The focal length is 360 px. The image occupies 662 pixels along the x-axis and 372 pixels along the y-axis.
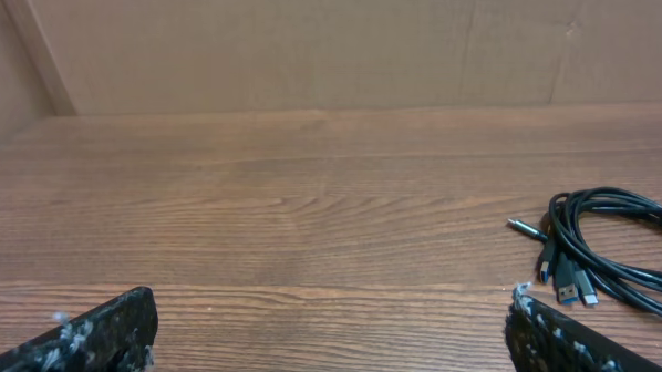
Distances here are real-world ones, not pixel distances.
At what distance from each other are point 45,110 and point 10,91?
0.057 meters

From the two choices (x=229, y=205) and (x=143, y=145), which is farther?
(x=143, y=145)

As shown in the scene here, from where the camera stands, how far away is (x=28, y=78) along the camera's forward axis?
0.624m

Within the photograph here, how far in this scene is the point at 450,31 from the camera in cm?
53.0

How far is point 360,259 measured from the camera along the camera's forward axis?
317 millimetres

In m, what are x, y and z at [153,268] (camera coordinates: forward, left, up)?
(0.324, 0.159, -0.074)

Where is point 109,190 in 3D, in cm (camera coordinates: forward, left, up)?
(43.6, 26.8, -0.6)

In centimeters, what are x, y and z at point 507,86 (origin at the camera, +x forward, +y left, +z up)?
(56.9, -28.4, 15.9)

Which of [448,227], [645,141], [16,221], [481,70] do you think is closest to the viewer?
[448,227]

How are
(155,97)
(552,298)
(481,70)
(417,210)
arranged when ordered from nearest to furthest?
(552,298) < (417,210) < (481,70) < (155,97)

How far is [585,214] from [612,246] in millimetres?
45

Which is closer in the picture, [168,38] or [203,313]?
[203,313]

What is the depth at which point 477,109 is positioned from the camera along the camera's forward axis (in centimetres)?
57.4

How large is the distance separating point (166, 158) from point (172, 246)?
0.191 metres

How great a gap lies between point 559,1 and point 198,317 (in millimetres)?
601

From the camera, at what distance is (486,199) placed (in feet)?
1.238

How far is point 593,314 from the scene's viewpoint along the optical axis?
0.845ft

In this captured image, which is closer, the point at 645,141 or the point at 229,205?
the point at 229,205

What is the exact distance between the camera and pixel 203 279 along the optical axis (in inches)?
12.18

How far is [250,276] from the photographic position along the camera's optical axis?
31.0 cm

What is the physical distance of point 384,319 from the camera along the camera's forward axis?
0.266m

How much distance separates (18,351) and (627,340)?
1.052ft

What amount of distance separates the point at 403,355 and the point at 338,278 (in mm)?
82
